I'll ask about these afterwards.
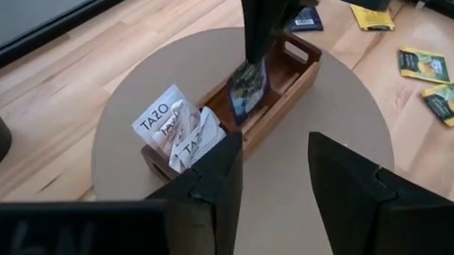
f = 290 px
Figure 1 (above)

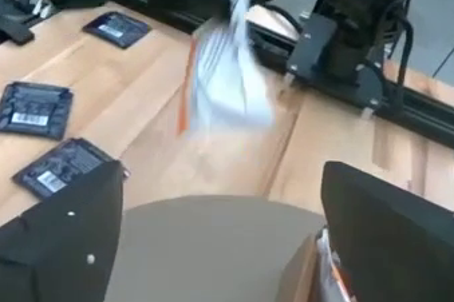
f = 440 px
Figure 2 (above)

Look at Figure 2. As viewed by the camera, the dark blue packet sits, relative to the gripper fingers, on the left.
